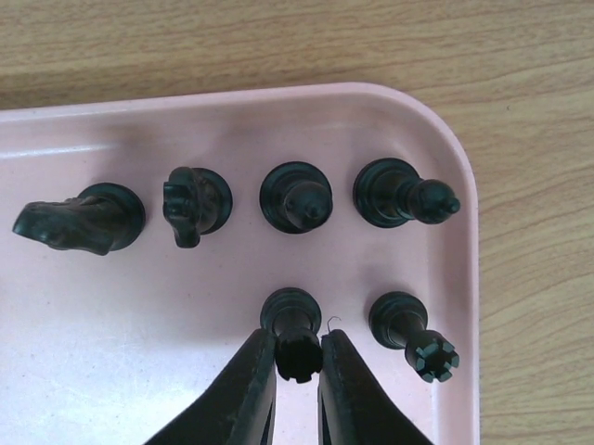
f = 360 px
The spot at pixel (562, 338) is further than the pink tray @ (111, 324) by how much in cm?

2.3

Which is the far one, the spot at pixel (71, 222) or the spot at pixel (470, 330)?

spot at pixel (470, 330)

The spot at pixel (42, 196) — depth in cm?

9.4

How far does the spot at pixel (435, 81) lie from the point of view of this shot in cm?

10.5

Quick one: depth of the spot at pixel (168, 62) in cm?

9.6

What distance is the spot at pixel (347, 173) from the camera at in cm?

10.2

